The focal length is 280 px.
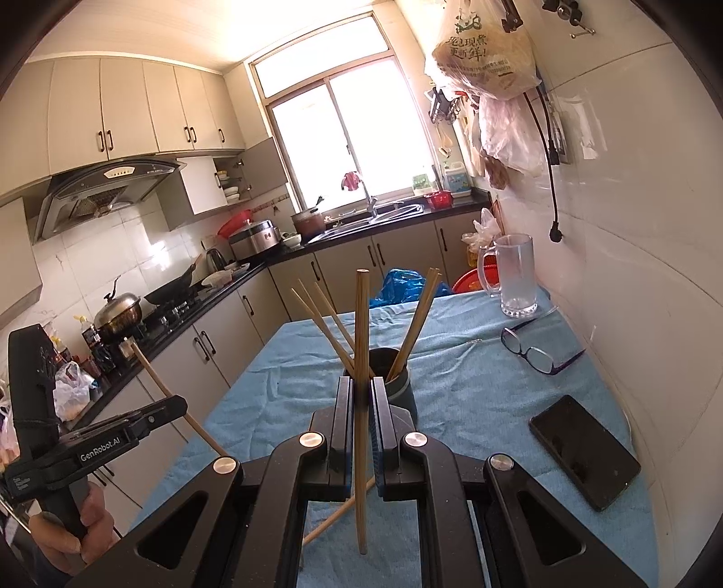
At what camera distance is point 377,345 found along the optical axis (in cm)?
56.5

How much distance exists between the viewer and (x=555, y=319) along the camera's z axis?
1.417 feet

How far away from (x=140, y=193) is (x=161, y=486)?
1.62 meters

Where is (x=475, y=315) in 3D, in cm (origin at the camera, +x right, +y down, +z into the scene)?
(24.8, 0.5, 54.5)

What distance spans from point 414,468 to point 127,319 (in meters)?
1.37

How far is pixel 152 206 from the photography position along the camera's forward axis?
1408 millimetres

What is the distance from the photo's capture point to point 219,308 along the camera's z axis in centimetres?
130.5

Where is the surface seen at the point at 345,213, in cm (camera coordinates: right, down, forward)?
(-8.5, -78.5, 211.2)

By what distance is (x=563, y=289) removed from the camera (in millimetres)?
631

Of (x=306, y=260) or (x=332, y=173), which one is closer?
(x=306, y=260)

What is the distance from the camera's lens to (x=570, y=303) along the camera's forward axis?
1.954ft

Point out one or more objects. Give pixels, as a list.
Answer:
- glass mug (515,276)

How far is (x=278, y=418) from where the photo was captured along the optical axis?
0.45 metres

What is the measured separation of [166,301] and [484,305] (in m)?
1.49

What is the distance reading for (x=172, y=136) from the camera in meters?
1.16

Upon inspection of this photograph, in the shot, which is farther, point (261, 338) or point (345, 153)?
point (345, 153)

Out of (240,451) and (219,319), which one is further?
(219,319)

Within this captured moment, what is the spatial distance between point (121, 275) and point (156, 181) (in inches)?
22.68
